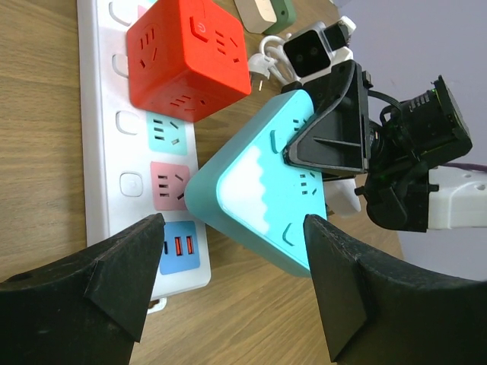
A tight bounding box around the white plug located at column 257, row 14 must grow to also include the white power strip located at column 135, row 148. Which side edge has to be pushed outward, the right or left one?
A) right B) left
B
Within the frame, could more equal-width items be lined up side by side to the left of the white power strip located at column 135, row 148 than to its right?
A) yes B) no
B
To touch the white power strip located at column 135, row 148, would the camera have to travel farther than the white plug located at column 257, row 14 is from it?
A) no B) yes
A
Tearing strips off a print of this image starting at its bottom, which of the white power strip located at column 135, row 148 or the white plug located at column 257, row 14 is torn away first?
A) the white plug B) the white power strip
B
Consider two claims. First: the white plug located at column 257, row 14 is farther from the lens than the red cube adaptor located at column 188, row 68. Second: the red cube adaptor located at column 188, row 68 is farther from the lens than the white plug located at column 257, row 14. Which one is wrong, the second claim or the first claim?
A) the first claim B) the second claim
B
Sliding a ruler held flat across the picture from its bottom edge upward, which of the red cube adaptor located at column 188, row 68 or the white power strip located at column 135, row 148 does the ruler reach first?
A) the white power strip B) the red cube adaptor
A
